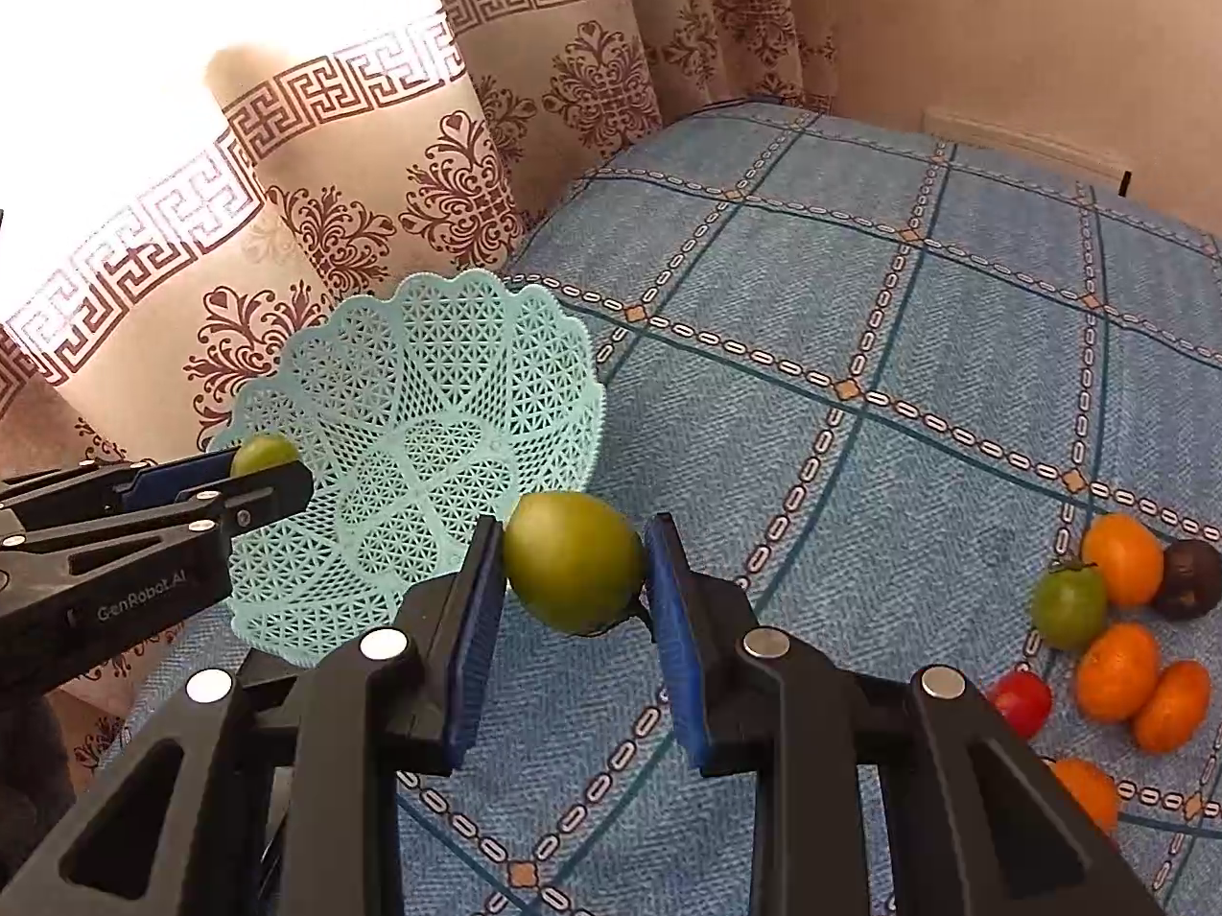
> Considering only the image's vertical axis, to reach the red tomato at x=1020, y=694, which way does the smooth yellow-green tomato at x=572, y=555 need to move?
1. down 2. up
1
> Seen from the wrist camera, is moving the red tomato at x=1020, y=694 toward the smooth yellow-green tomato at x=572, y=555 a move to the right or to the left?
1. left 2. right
1
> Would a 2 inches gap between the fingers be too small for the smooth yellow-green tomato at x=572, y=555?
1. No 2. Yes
1
